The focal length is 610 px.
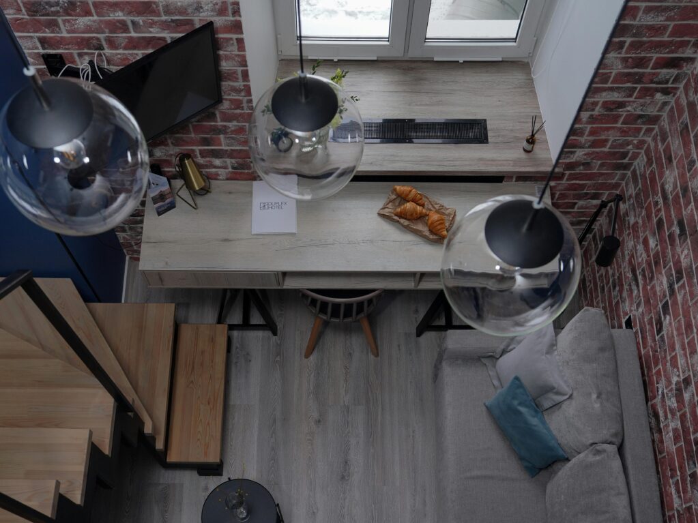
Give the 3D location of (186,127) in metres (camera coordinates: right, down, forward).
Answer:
(-0.79, -0.65, 2.97)

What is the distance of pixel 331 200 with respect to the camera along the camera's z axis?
3.21 m

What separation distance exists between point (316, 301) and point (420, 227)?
729 mm

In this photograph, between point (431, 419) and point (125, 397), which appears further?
point (431, 419)

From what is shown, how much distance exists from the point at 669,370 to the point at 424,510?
1.46 meters

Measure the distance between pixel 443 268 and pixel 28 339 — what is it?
8.21 ft

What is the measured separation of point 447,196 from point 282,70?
1.21 metres

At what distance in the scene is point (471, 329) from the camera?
3300 mm

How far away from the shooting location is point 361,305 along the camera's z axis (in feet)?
11.0

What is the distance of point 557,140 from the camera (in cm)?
313

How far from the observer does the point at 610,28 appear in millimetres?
2538

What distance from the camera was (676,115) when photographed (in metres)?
2.71

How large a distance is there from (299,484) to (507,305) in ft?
8.34

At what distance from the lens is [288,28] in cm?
340

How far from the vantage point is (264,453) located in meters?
3.42

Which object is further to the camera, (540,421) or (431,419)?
(431,419)

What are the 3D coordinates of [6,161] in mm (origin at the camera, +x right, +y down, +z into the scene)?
(-576, -167, 1034)

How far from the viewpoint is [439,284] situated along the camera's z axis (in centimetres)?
312

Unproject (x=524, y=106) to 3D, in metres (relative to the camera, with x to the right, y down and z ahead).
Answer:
(0.98, -0.87, 3.43)

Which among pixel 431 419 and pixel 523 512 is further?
pixel 431 419

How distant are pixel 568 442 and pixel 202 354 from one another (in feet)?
6.29
